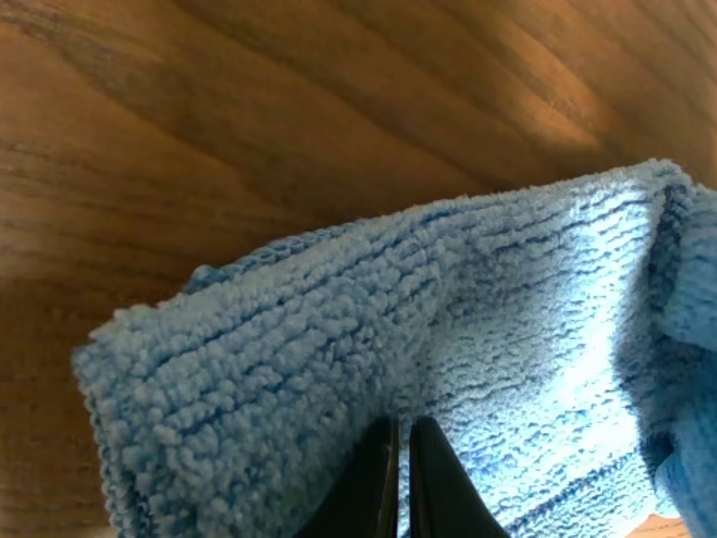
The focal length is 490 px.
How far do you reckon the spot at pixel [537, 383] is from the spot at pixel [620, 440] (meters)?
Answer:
0.046
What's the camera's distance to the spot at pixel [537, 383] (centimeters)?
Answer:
11.6
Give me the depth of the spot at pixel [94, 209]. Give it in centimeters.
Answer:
7.7
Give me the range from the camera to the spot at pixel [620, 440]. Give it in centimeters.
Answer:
13.7
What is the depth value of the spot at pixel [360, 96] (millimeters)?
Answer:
92
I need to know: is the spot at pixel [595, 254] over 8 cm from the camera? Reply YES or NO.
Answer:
YES
